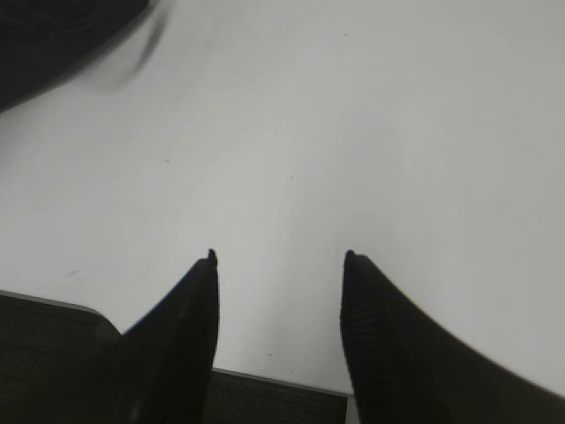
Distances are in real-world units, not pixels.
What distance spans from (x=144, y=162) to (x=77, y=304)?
13.5 centimetres

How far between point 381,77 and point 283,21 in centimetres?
13.6

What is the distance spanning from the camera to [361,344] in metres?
0.103

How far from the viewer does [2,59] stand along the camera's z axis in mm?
386

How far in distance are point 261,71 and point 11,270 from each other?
296mm

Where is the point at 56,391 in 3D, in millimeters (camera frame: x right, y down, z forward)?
(-34, 30, 66)

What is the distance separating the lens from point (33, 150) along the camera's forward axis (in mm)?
402

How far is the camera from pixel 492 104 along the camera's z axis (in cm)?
44.8

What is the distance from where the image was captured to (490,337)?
32.7cm

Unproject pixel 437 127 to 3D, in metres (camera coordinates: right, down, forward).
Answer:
(0.151, -0.067, 0.431)

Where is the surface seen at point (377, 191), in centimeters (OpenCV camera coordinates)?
(8.4, -0.4, 39.1)

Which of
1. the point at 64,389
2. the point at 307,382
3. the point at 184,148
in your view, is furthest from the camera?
the point at 184,148

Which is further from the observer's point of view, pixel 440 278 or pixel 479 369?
pixel 440 278

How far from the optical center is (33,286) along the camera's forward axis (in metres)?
0.337

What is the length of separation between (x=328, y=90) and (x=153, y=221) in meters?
0.222

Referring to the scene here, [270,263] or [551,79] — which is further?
[551,79]

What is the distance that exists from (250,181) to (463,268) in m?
0.194

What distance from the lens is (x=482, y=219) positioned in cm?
37.9

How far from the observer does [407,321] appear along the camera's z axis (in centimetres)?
8.6

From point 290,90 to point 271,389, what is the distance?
0.285 m

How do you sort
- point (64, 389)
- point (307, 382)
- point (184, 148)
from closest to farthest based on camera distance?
point (64, 389) → point (307, 382) → point (184, 148)

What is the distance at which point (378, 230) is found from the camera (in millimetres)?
371
